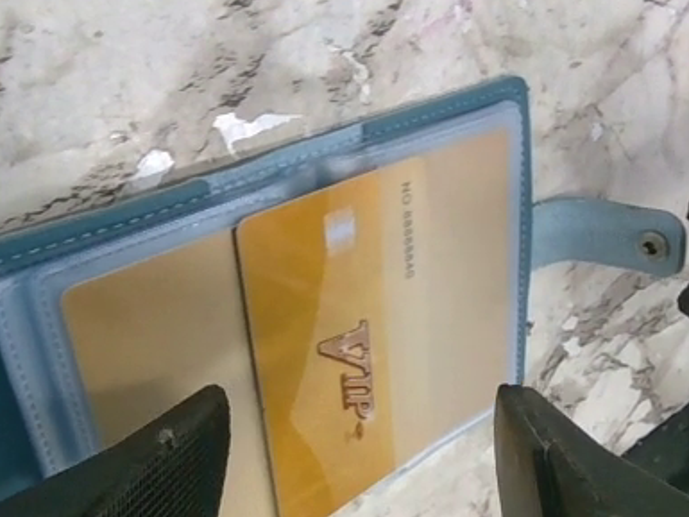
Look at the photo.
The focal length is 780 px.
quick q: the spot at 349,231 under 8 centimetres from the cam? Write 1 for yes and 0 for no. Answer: 0
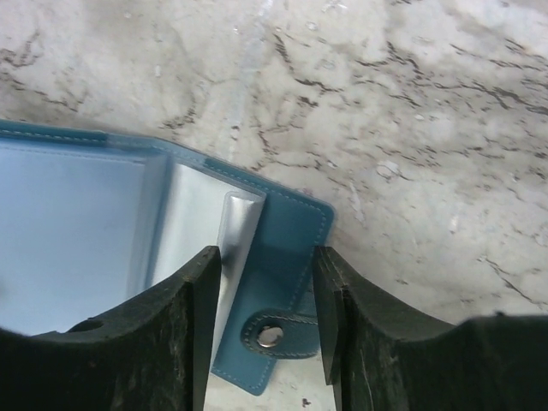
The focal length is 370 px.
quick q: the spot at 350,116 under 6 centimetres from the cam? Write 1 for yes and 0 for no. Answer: 0
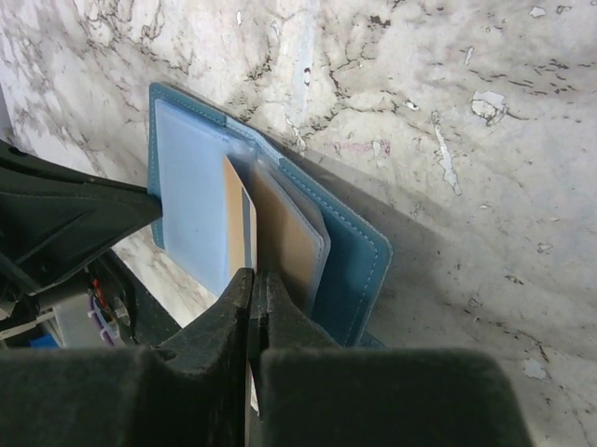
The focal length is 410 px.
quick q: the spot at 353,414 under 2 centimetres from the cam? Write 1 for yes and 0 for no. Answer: 0
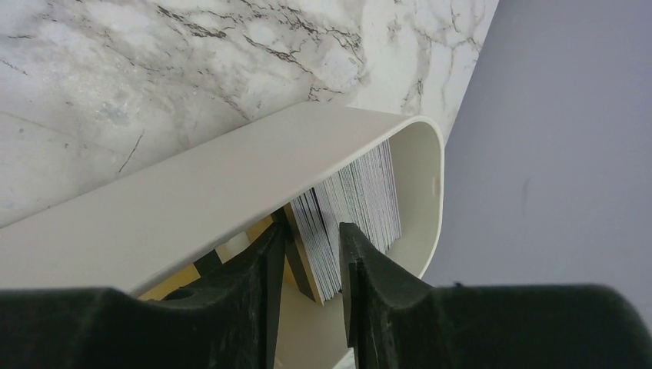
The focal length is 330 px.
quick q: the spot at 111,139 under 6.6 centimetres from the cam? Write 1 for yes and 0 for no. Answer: 0
